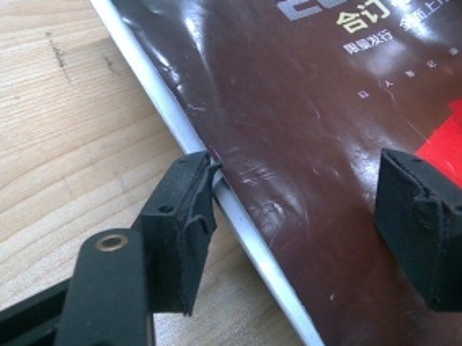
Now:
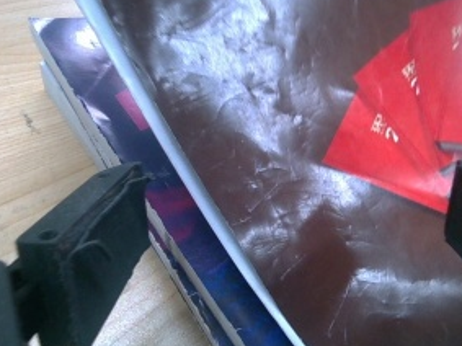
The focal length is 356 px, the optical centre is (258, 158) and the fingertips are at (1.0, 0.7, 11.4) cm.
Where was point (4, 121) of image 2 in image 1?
[87, 64]
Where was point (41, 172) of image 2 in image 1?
[124, 111]
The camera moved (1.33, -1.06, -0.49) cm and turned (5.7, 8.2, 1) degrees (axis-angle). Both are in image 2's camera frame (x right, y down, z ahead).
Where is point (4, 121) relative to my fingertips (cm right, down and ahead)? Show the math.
Same point in image 1: (87, 64)
Lens distortion: small
With the camera's turn undone = (87, 64) rotated by (-5.7, -8.2, -1) degrees = (22, 98)
Shift in y = 98 - 121 = -23 px
Pixels from centre = 98 - 158 = -60 px
Depth = (focal length * move down - pixels from centre * move ahead) / shift = (356 * (-1.06) - (-60) * (-0.49)) / (-23) = (-377.36 - 29.4) / (-23) = -406.76 / (-23) = 17.7 cm
Right of the camera ≈ -12.8 cm
Down from the camera ≈ -1.9 cm
Offset = (right, down, depth) - fingertips = (-12.8, -1.9, 17.7) - (1.0, 0.7, 11.4) = (-13.8, -2.6, 6.3) cm
Between the fingers? no
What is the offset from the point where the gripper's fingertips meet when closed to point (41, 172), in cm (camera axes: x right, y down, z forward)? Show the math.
Same point in image 1: (124, 111)
Lens distortion: small
With the camera's turn undone = (124, 111) rotated by (-5.7, -8.2, -1) degrees = (63, 148)
Shift in y = 148 - 172 = -24 px
Pixels from centre = 148 - 158 = -10 px
Depth = (focal length * move down - pixels from centre * move ahead) / shift = (356 * (-1.06) - (-10) * (-0.49)) / (-24) = (-377.36 - 4.9) / (-24) = -382.26 / (-24) = 15.9 cm
Right of the camera = (x - centre x) * depth / focal length = (41 - 258) * 15.9 / 356 = -9.7 cm
Down from the camera = (y - centre y) * depth / focal length = (172 - 158) * 15.9 / 356 = 0.6 cm
Offset = (right, down, depth) - fingertips = (-9.7, 0.6, 15.9) - (1.0, 0.7, 11.4) = (-10.7, -0.1, 4.5) cm
Between the fingers? no
